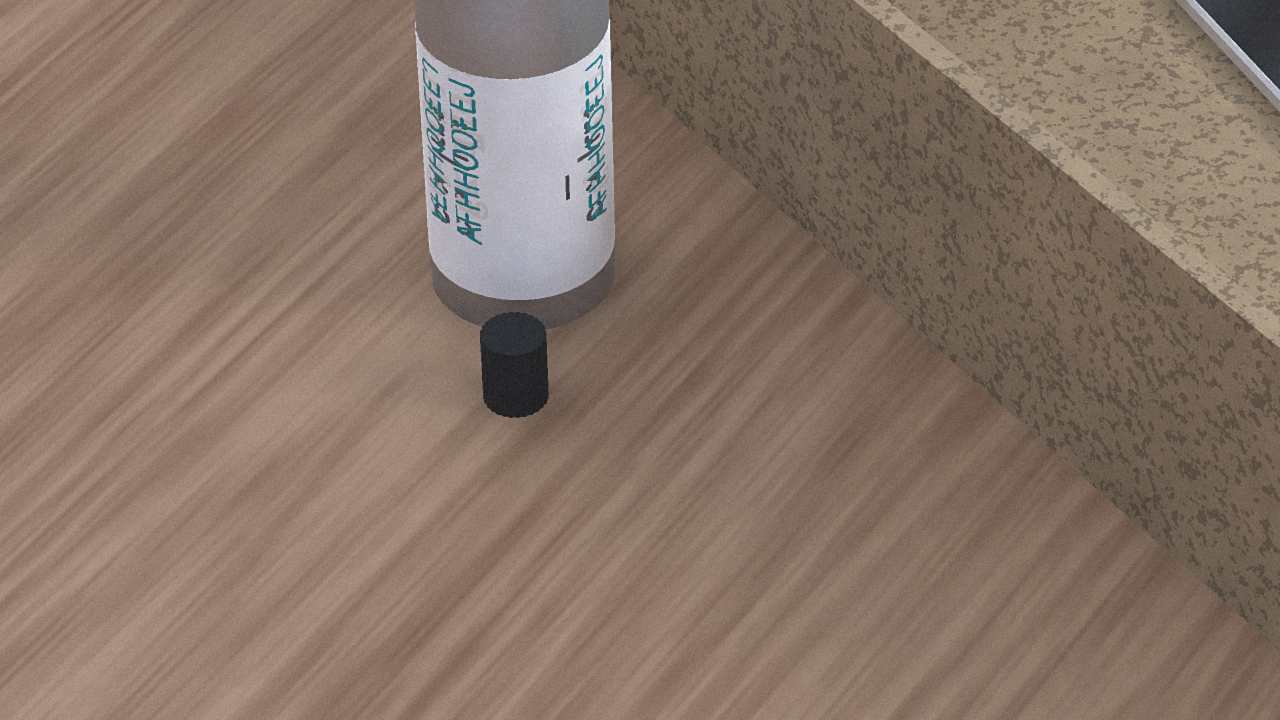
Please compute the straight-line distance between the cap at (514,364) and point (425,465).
0.05 meters or so.
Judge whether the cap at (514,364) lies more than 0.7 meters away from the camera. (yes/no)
Yes
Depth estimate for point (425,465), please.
Around 1.45 meters.
